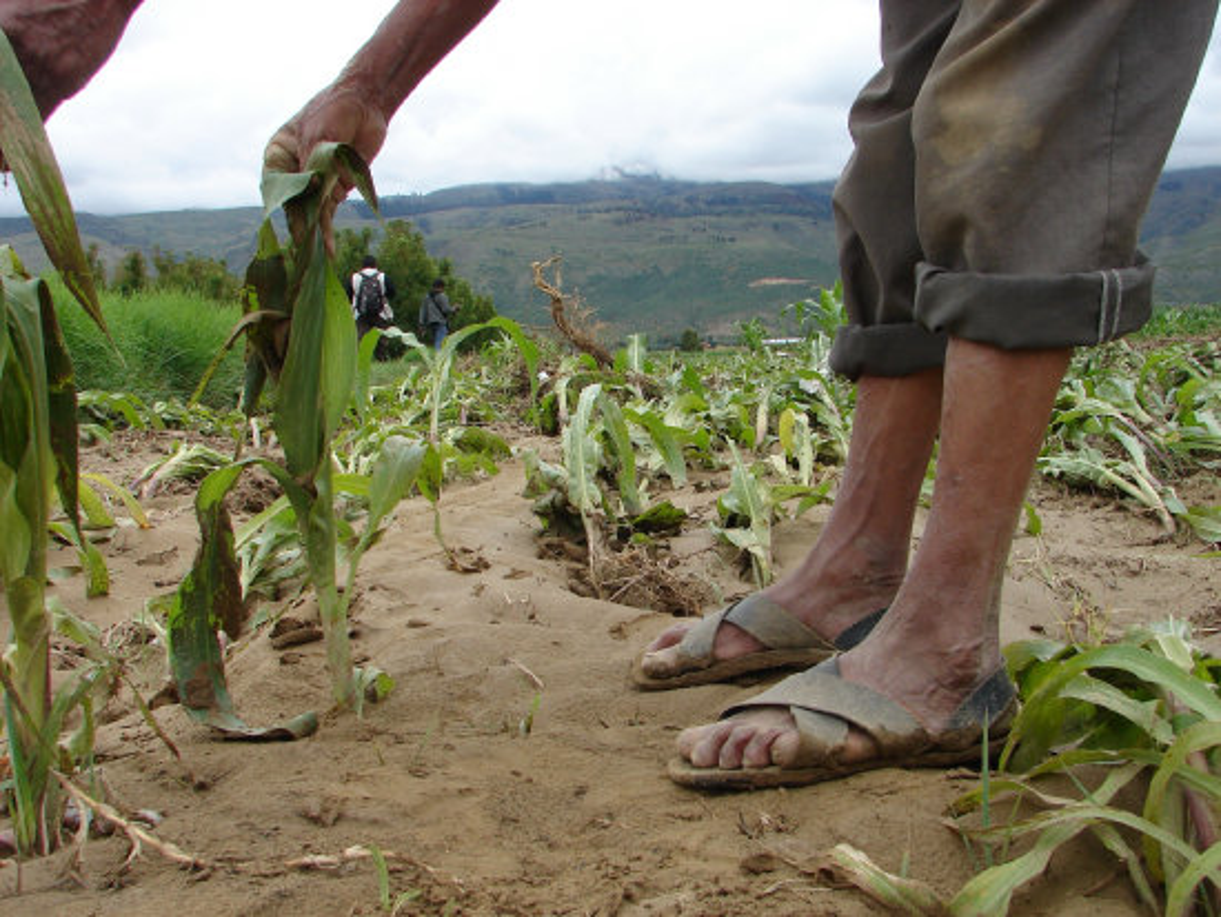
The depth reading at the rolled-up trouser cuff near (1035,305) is 96.5 cm.
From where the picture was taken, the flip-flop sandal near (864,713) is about 100.8 cm away.
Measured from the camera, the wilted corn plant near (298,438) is 102.0 cm away.
